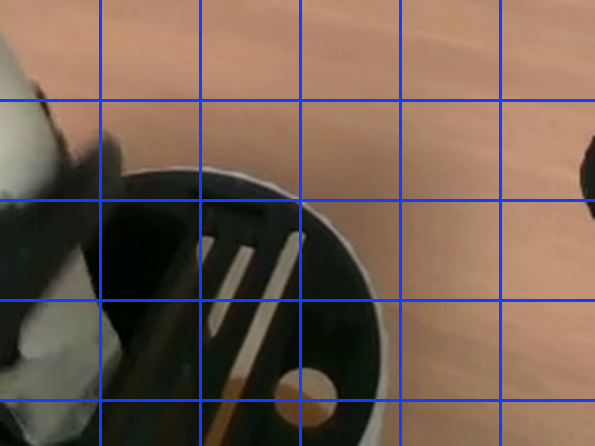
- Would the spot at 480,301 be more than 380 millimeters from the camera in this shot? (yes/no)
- Yes
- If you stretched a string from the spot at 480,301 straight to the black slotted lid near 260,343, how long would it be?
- 282 millimeters
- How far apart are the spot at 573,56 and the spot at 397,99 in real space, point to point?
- 142 millimeters
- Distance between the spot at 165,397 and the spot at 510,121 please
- 430 millimeters
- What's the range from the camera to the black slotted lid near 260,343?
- 282 millimeters
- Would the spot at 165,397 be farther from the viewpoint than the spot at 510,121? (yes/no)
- No
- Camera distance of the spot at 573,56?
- 654 millimeters
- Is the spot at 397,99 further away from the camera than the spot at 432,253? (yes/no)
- Yes
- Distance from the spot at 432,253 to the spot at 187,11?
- 308 millimeters
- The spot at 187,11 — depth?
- 698 millimeters
